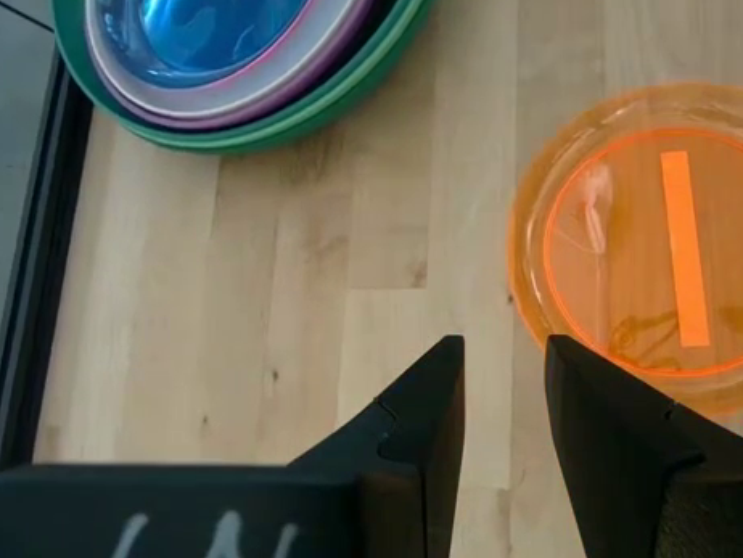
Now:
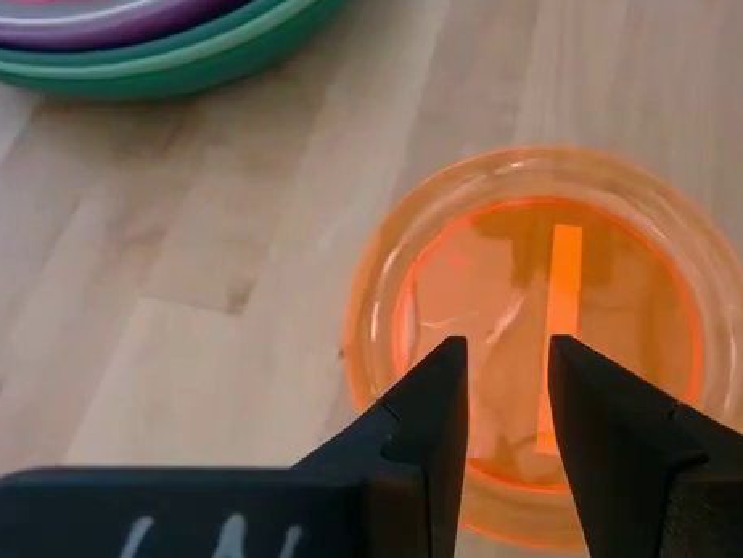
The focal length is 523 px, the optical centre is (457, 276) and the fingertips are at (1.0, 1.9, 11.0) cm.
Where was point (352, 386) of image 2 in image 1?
[527, 322]
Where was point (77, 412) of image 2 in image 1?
[333, 381]
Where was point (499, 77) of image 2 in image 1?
[580, 30]
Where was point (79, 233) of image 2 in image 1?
[286, 255]
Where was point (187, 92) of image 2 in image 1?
[331, 121]
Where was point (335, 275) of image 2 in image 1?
[488, 239]
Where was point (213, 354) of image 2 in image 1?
[412, 321]
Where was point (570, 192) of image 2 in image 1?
[669, 122]
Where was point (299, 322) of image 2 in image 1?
[470, 282]
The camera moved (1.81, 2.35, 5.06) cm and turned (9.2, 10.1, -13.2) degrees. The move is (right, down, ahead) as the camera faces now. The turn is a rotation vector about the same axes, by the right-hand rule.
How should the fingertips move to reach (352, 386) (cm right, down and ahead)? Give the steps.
Same point in image 1: (527, 322)
Lens distortion: small
Corrected for the turn = (527, 322) rotated by (-9.2, -10.1, 13.2) degrees = (413, 412)
Shift in x = 413 − 352 = 61 px
Pixels from centre = 413 − 457 = -44 px
Depth = (focal length × move right − pixels from centre × move ahead) / shift = (523 × 1.81 − (-44) × 5.06) / 61 = (946.63 − (-222.64)) / 61 = 1169.27 / 61 = 19.2 cm
Right of the camera = (x − centre x) × depth / focal length = (352 − 457) × 19.2 / 523 = -3.9 cm
Down from the camera = (y − centre y) × depth / focal length = (386 − 276) × 19.2 / 523 = 4.0 cm
Offset = (right, down, depth) − fingertips = (-3.9, 4.0, 19.2) − (1.0, 1.9, 11.0) = (-4.9, 2.1, 8.2) cm
Would the fingertips close on that exact spot? no
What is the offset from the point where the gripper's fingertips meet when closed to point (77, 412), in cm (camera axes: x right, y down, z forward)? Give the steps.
Same point in image 1: (333, 381)
Lens distortion: small
Corrected for the turn = (333, 381) rotated by (-9.2, -10.1, 13.2) degrees = (189, 435)
Shift in x = 189 − 77 = 112 px
Pixels from centre = 189 − 457 = -268 px
Depth = (focal length × move right − pixels from centre × move ahead) / shift = (523 × 1.81 − (-268) × 5.06) / 112 = (946.63 − (-1356.08)) / 112 = 2302.71 / 112 = 20.6 cm
Right of the camera ≈ -15.2 cm
Down from the camera ≈ 5.4 cm
Offset = (right, down, depth) − fingertips = (-15.2, 5.4, 20.6) − (1.0, 1.9, 11.0) = (-16.2, 3.5, 9.6) cm
Would the fingertips close on that exact spot? no
